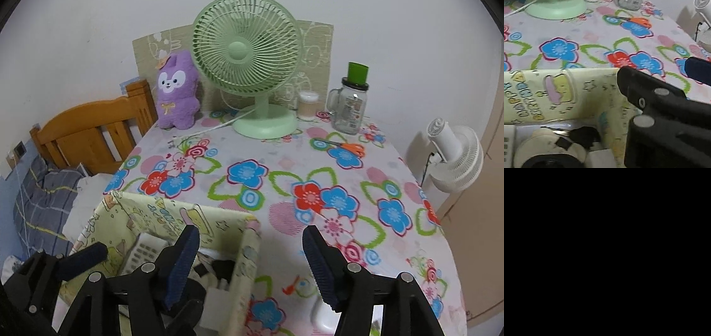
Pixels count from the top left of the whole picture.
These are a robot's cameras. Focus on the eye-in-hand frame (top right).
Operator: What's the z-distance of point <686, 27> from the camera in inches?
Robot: 37.4 in
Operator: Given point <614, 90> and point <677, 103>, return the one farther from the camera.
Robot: Point <614, 90>
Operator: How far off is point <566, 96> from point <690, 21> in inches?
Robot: 37.7 in
